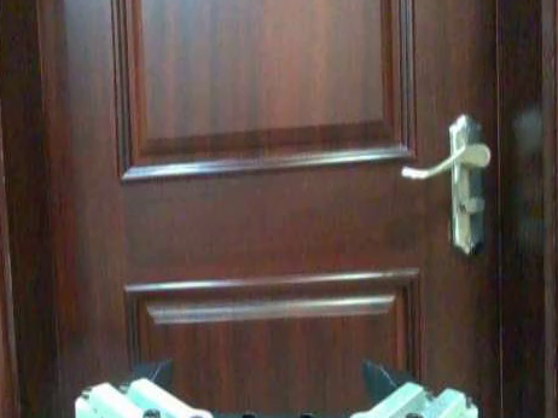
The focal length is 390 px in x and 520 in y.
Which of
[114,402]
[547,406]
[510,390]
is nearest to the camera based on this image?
[114,402]

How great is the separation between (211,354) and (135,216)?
0.197 m

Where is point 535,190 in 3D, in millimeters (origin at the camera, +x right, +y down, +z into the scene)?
(319, -17, 514)

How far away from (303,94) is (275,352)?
293mm

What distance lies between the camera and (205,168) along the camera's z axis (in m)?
0.590

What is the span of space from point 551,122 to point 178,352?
54.2 cm

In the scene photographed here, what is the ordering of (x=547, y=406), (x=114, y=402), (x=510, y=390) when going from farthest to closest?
(x=510, y=390) > (x=547, y=406) > (x=114, y=402)

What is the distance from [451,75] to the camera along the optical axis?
0.592 meters

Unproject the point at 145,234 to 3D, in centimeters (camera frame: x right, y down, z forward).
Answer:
(-20.5, 3.0, 58.8)

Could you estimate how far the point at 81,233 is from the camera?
1.924ft

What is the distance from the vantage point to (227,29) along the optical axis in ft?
1.945

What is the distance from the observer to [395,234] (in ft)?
1.939

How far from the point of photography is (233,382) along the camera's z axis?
0.589 meters

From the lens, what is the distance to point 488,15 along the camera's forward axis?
0.590m

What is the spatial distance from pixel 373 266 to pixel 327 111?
0.606 feet

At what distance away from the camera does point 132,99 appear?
59.0cm

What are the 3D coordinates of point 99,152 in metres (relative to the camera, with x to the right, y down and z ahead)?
(-0.276, -0.065, 0.588)

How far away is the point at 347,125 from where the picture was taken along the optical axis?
0.592 metres

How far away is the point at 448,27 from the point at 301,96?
0.726 feet

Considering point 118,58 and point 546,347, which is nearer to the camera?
point 546,347

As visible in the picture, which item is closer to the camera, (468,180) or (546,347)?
(546,347)

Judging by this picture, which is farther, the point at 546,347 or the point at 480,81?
the point at 480,81

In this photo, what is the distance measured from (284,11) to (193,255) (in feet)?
0.998
